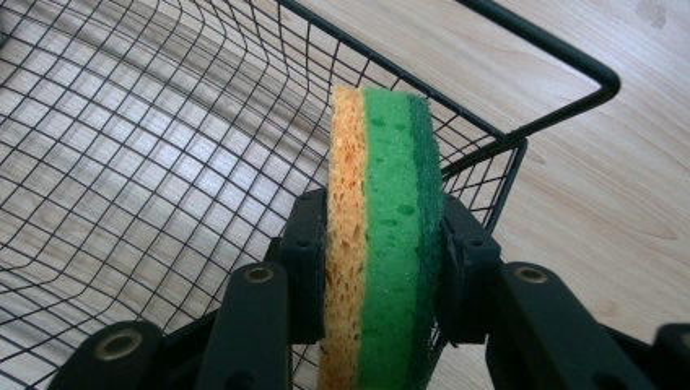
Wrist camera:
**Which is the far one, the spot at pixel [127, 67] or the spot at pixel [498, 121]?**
My answer is the spot at pixel [498, 121].

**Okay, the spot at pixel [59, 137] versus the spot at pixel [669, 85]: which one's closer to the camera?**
I'd say the spot at pixel [59, 137].

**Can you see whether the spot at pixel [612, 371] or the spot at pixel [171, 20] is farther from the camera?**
The farther one is the spot at pixel [171, 20].

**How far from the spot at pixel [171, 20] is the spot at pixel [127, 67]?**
Roughly 36 mm.

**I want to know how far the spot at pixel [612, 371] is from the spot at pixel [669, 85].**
Roughly 288 mm.

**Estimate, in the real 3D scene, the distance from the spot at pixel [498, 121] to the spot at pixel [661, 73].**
approx 133 mm

